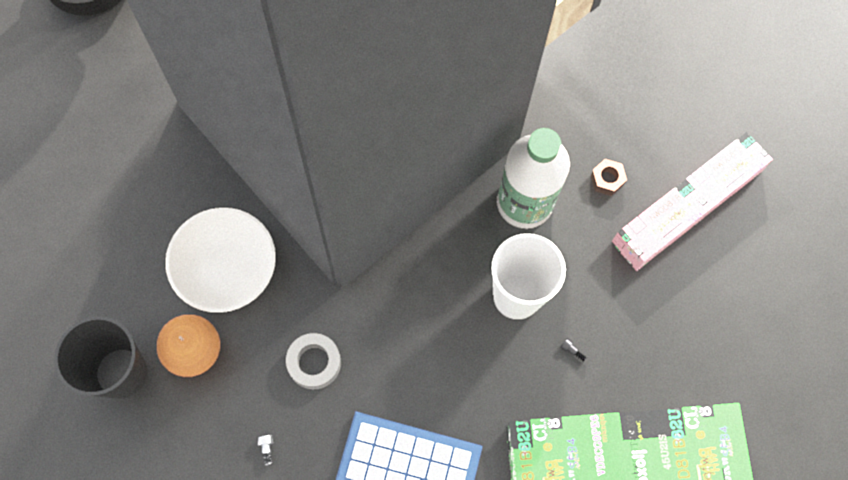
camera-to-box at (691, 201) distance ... 40.7 inches
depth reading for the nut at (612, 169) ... 42.1 inches
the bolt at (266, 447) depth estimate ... 38.2 inches
